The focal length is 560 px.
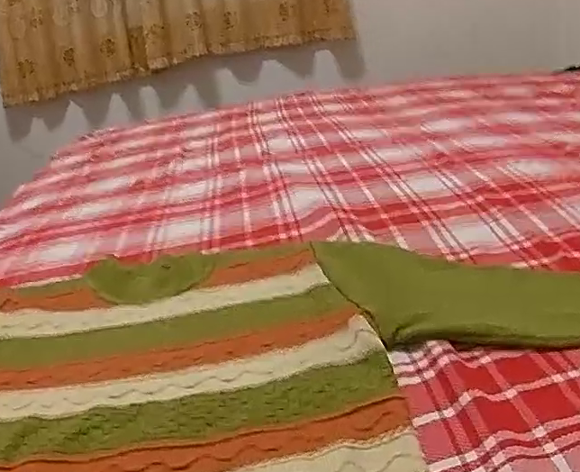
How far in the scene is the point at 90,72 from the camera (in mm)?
2203

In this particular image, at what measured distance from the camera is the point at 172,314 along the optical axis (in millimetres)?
494

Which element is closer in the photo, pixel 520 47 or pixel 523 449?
pixel 523 449

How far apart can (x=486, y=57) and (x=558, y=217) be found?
2040 mm

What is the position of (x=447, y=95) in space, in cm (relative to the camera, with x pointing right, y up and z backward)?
(39.0, 36.5, -133.5)

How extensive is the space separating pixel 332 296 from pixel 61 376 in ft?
0.801

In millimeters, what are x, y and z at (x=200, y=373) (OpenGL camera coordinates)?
(-69, -103, -407)

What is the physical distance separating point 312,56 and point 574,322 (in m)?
2.121

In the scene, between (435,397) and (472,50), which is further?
(472,50)

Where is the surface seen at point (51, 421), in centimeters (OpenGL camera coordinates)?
(-18.2, -13.2, -37.1)

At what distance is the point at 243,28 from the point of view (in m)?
2.214

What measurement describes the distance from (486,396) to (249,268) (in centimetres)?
28.7

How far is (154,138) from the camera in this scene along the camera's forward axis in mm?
1316

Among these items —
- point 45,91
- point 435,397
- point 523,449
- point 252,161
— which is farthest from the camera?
point 45,91

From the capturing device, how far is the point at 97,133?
151.4 centimetres

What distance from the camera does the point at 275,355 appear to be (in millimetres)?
416

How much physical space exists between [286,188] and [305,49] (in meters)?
1.715

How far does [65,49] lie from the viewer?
215.5cm

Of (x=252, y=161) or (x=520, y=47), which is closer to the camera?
(x=252, y=161)

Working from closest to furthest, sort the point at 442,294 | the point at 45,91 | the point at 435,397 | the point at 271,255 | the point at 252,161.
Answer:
the point at 435,397 < the point at 442,294 < the point at 271,255 < the point at 252,161 < the point at 45,91

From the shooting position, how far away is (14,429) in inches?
14.30

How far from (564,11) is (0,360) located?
265.7 centimetres

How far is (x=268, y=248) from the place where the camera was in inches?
23.88
